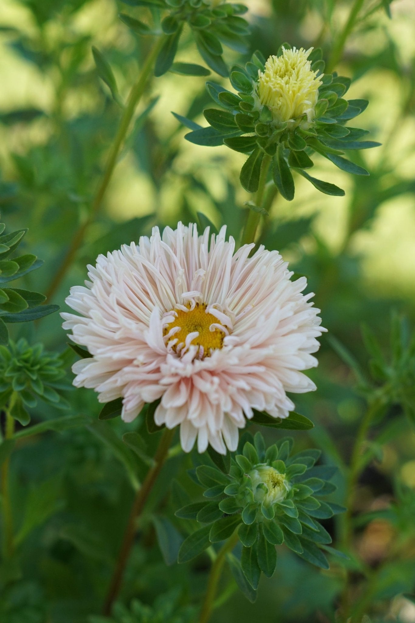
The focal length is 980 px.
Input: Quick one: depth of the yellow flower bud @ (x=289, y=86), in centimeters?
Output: Looks like 30.4 cm.
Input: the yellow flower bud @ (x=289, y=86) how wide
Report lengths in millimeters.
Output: Around 20 mm across.
